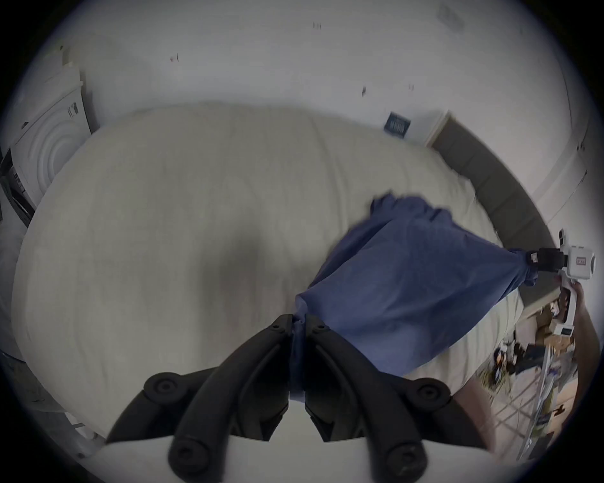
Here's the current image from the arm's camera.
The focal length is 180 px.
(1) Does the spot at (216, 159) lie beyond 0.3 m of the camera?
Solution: yes
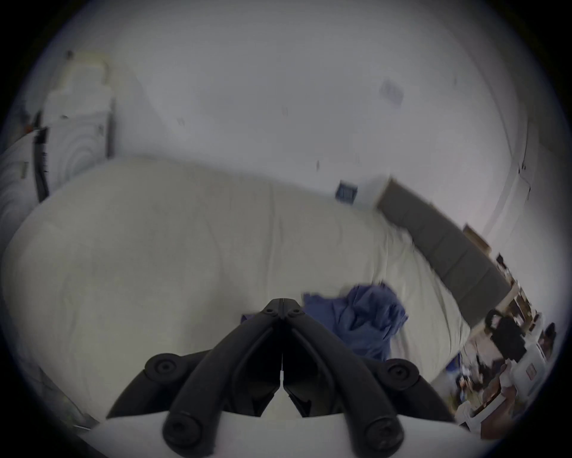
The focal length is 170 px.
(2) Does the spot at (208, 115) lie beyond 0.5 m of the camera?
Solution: yes
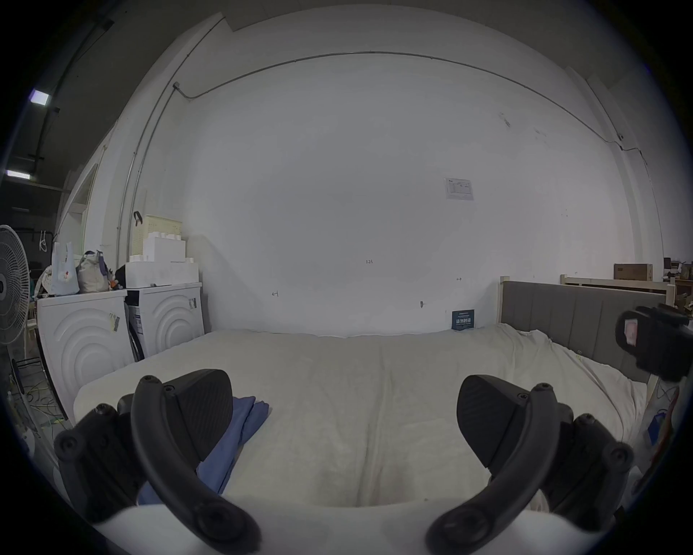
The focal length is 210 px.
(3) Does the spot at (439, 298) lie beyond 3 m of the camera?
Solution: no
